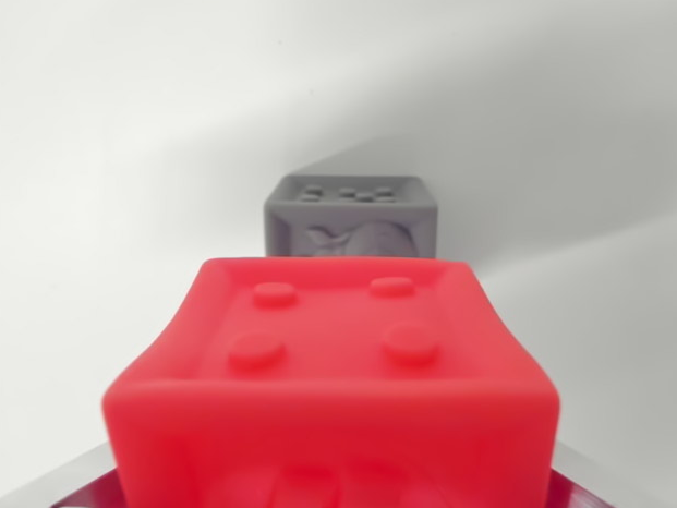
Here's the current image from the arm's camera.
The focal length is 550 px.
> Looking at this photo, what's the depth of the point at (263,179)?
219 millimeters
> How far is the point at (179,105) from me, looking through this camera?
212 millimeters
> Camera-to-point at (448,306) range?
94 millimeters
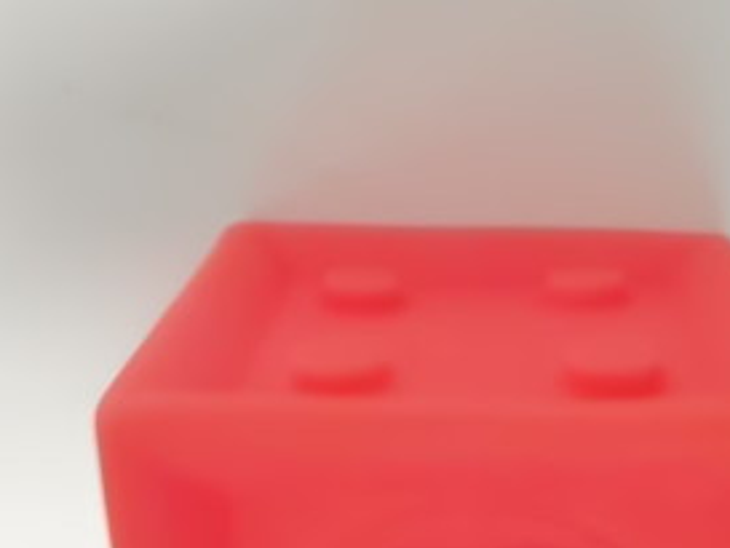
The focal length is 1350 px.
> Looking at this photo, what's the depth of the point at (442,100)?
142 millimeters
> How far is the point at (266,41) from me, looking through this camera?
142 millimeters
> Camera-to-point at (303,68) range?
142 millimeters
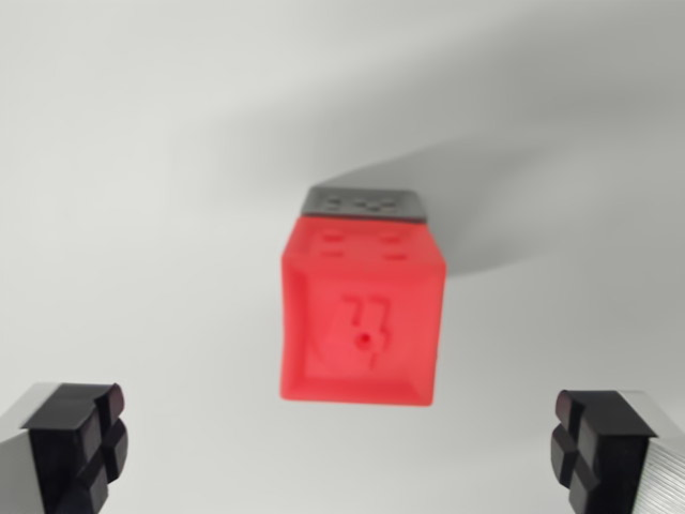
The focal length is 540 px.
> Looking at this photo, what's the depth of the point at (457,399)?
309 millimeters
> How far is the point at (330,376) from me, looking through this camera?
186 millimeters
> Camera-to-point at (61,117) range?
266 millimeters
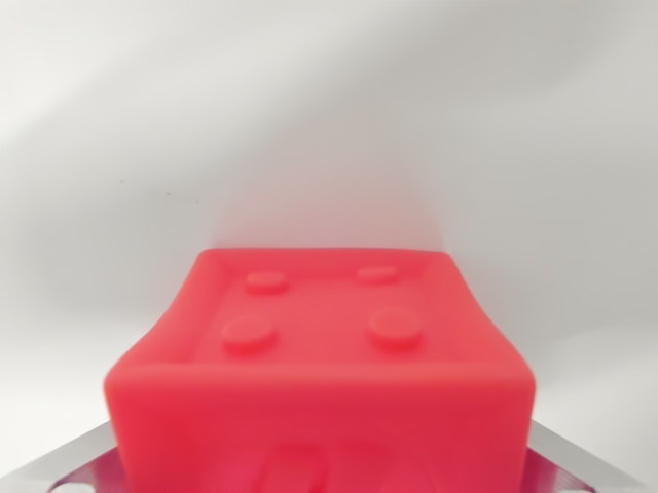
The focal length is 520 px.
> Looking at this photo, what's the depth of the point at (138,96)?
106 millimeters
> How far is the point at (520,177) from me, looking through this camera?
110 millimeters
> Camera-to-point at (158,311) range?
120 millimeters
